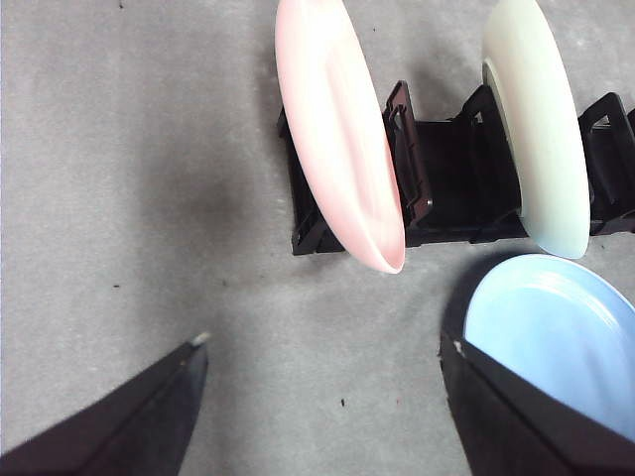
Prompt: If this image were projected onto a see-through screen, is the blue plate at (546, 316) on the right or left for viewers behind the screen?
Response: Left.

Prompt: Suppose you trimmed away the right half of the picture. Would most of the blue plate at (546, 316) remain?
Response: No.

